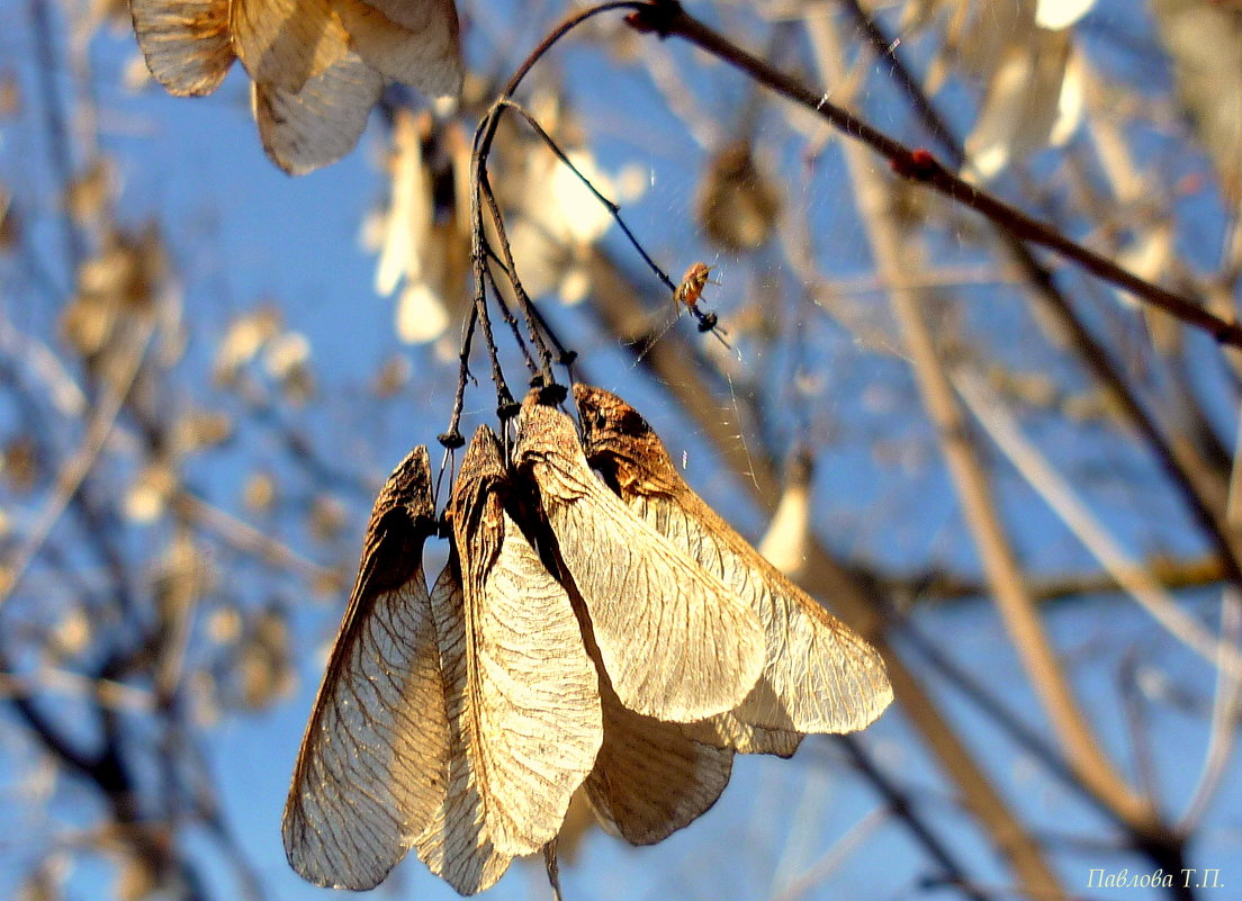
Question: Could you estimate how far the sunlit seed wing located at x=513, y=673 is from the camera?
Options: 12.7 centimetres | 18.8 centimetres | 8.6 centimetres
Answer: 12.7 centimetres

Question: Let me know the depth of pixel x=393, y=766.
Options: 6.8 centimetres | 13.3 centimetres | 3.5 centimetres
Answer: 13.3 centimetres

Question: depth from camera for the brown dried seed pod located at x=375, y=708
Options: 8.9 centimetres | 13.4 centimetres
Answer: 13.4 centimetres

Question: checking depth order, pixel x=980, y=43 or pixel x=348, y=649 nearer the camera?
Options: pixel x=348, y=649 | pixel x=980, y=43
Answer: pixel x=348, y=649

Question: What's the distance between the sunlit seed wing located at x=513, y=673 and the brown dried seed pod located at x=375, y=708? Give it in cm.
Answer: 1.4 centimetres

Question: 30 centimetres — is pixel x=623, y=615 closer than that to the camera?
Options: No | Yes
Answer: Yes

